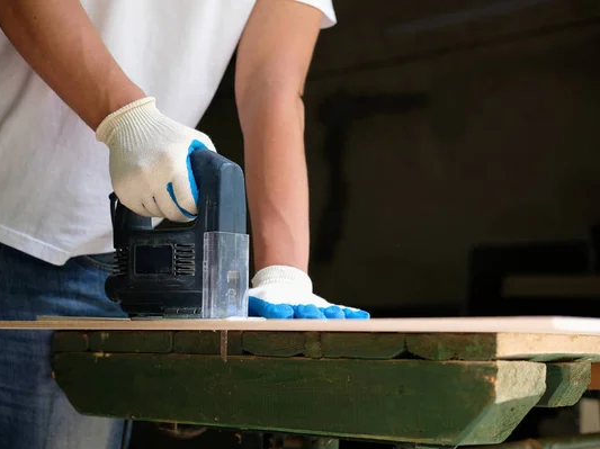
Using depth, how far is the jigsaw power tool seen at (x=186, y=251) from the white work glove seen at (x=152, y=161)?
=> 0.11 m.
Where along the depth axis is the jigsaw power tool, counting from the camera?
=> 1.45 m.
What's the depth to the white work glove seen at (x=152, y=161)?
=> 1.44 m.
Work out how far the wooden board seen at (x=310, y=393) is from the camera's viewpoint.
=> 1.30 m.
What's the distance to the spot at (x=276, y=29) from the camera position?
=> 1.79 m.
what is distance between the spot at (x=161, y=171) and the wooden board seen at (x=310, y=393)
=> 0.31 m.
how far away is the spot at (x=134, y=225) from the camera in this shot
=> 1.51 m.
